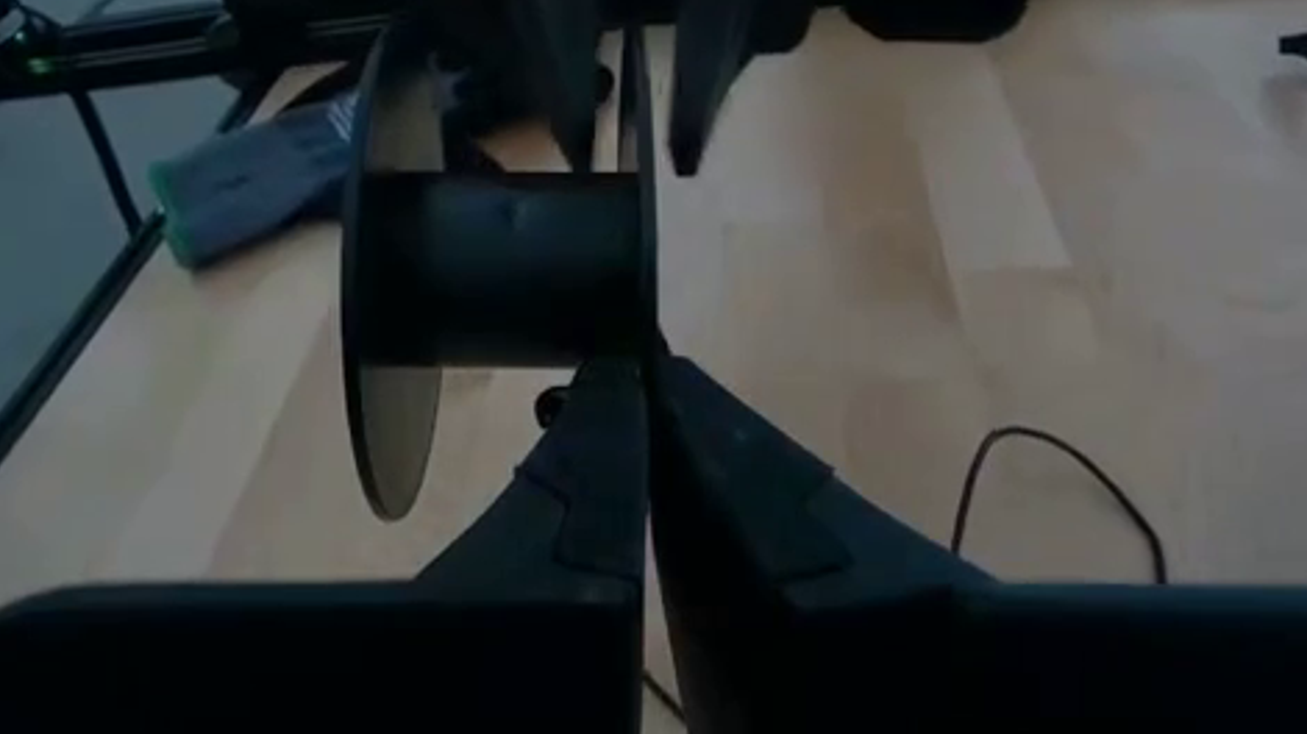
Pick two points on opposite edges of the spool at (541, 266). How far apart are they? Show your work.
True span ≈ 3.9 cm
Opposite edges: (343, 266), (654, 266)
Span in pixels = 654 - 343 = 311 px
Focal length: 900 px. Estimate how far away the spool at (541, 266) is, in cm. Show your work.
Distance = focal length × true span / span in pixels = 900 × 3.9 / 311 = 11.3 cm
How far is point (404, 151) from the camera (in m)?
0.131
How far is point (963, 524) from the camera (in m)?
0.265
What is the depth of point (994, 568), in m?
0.253
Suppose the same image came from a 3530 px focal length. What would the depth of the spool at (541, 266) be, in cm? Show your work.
Distance = focal length × true span / span in pixels = 3530 × 3.9 / 311 = 44.3 cm
